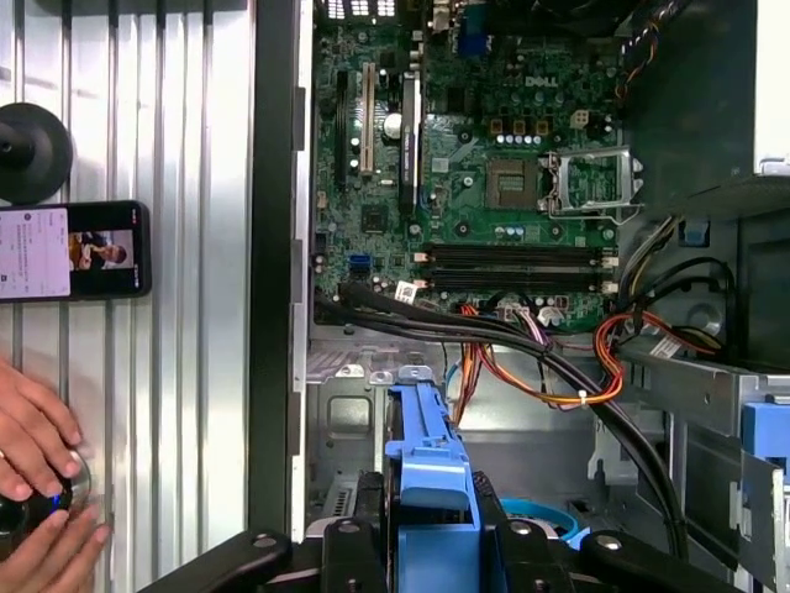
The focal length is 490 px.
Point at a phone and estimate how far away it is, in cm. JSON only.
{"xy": [64, 252], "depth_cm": 39.8}
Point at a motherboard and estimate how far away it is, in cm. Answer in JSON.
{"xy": [453, 197], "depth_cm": 39.3}
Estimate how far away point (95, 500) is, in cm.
41.3
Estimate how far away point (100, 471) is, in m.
0.413
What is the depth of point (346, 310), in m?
0.345
